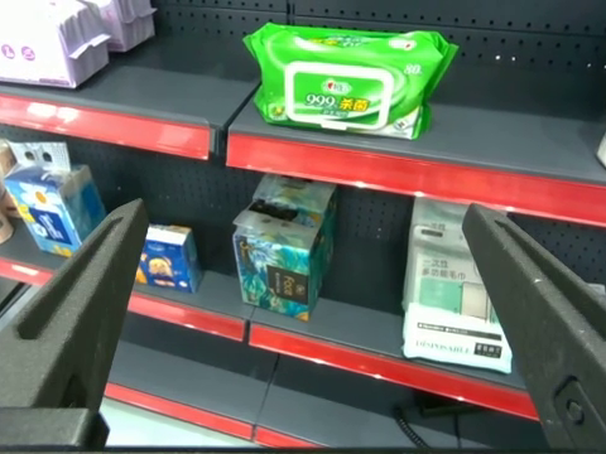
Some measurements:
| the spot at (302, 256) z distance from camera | 65 cm. |
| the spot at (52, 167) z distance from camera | 74 cm. |
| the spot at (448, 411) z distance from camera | 100 cm. |
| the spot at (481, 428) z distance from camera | 99 cm. |
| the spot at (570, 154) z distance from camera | 47 cm. |
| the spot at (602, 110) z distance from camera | 55 cm. |
